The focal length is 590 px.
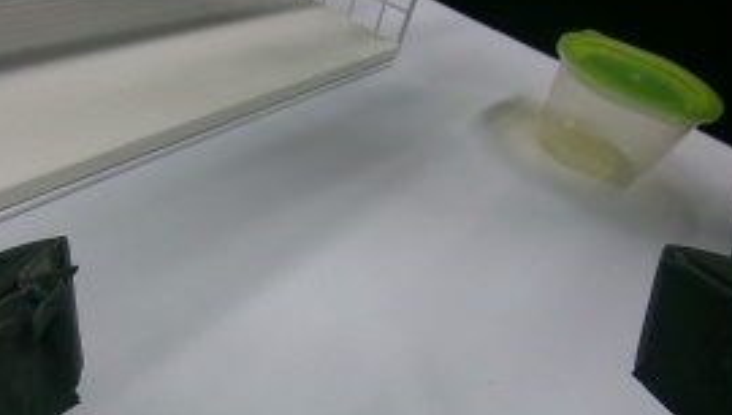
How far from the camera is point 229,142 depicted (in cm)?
30.2

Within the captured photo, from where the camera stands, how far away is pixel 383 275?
259 millimetres

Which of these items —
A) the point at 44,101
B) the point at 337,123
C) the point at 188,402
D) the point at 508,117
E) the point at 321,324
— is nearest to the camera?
the point at 188,402

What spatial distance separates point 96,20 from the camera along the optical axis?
33.4 cm

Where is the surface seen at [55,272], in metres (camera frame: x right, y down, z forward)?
(-0.043, 0.009, 0.077)

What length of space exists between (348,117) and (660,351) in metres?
0.29

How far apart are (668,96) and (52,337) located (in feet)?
1.31

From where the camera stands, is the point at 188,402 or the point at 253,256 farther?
the point at 253,256

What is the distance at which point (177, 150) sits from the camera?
11.09 inches

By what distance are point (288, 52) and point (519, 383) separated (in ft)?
0.81

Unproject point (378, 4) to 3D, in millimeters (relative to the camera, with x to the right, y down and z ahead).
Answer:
(9, -184, 550)

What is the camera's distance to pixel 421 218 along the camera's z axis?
0.30 metres

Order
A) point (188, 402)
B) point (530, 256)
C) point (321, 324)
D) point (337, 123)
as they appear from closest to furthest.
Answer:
point (188, 402), point (321, 324), point (530, 256), point (337, 123)

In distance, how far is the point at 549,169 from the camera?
0.39 metres

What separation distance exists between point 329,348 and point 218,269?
54mm

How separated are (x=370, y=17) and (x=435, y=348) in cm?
35.9

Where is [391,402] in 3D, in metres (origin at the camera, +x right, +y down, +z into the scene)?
(0.009, 0.069, 0.206)

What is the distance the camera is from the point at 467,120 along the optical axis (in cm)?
41.2

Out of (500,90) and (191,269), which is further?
(500,90)

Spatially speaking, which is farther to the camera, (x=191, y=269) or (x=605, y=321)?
(x=605, y=321)

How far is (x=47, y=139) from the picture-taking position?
0.784 feet

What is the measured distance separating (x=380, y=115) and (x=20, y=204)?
223 millimetres

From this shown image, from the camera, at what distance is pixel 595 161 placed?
0.39m
